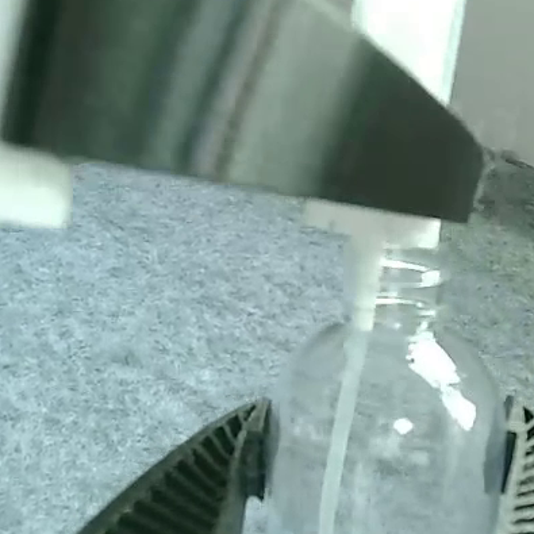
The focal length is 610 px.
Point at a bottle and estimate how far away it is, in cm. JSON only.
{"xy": [419, 486], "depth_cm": 10.8}
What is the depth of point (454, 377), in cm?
11.2
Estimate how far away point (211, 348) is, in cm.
29.2
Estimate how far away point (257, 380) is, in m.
0.278
